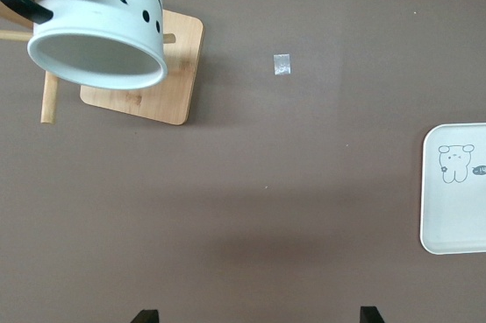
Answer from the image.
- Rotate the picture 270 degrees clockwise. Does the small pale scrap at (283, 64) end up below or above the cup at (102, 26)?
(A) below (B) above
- B
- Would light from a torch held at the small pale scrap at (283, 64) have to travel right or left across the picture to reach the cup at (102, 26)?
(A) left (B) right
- A
